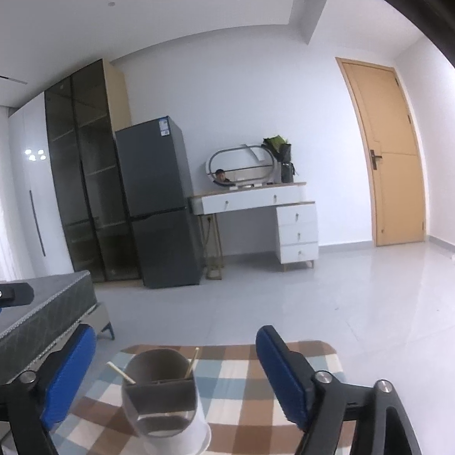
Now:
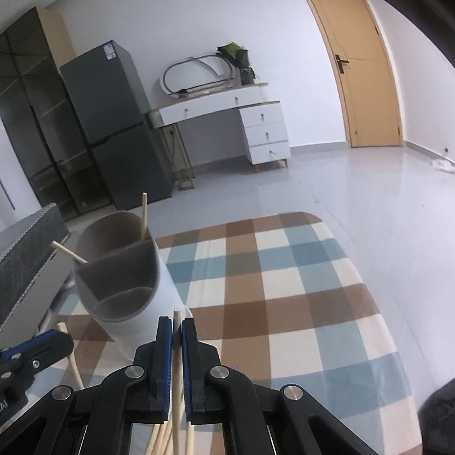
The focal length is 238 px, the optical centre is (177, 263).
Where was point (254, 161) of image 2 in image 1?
[282, 261]
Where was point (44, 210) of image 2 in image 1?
[77, 275]
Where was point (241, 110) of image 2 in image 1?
[278, 208]
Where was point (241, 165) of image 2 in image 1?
[270, 261]
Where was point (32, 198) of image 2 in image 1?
[63, 248]
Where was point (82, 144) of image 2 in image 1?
[122, 214]
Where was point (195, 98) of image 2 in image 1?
[237, 191]
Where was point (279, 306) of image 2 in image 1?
[282, 432]
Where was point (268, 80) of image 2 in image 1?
[306, 178]
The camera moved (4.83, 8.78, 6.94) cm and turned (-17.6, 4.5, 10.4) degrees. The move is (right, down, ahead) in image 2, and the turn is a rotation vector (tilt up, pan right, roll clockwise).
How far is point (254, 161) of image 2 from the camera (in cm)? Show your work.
In image 1: (282, 261)
Lens distortion: too large to triangulate
Estimated depth ≈ 169.6 cm
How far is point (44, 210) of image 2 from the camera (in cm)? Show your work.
In image 1: (77, 275)
Lens distortion: too large to triangulate
Estimated depth ≈ 107.3 cm
